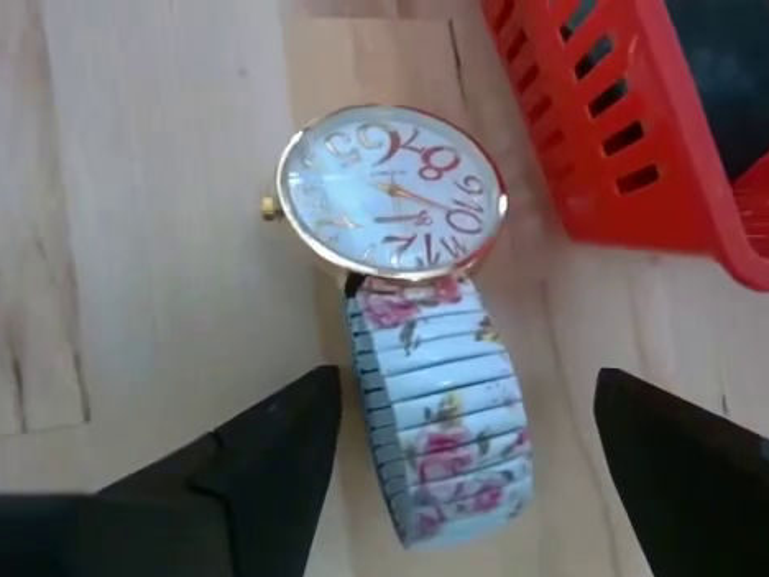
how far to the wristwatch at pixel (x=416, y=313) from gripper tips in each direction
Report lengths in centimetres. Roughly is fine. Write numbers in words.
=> One centimetre to the left, two centimetres up, two centimetres back.
